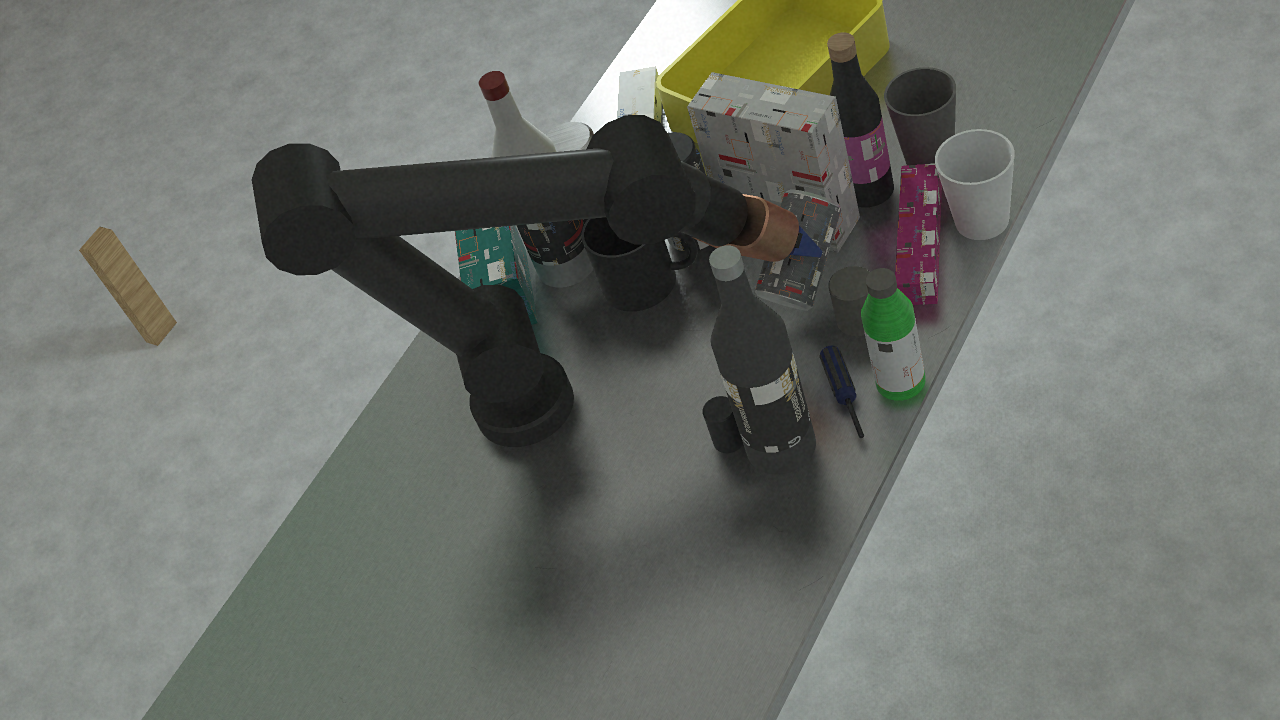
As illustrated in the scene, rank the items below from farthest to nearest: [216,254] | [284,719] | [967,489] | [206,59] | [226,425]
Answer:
[206,59]
[216,254]
[226,425]
[967,489]
[284,719]

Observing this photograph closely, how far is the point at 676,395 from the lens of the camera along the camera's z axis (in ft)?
6.02

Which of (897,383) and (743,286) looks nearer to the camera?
(743,286)

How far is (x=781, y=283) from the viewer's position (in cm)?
178.0

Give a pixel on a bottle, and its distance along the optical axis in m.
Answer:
(759, 372), 1.603 m

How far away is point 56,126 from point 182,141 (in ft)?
1.29

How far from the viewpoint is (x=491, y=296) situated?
177.9 centimetres

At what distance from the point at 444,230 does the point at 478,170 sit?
70mm

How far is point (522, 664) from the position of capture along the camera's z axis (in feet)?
5.45

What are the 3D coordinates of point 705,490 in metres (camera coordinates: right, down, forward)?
(0.070, 0.139, 1.742)

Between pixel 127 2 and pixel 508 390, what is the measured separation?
115.53 inches

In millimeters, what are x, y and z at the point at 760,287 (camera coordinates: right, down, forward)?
(132, -80, 1796)

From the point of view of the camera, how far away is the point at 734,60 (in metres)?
2.17

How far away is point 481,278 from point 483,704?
1.697ft

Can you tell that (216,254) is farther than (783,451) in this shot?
Yes

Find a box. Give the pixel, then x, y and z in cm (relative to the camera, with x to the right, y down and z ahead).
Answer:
(919, 233), at (31.6, -14.3, 185.0)

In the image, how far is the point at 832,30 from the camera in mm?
2162

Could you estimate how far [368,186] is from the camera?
1565 millimetres

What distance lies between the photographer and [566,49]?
145.80 inches
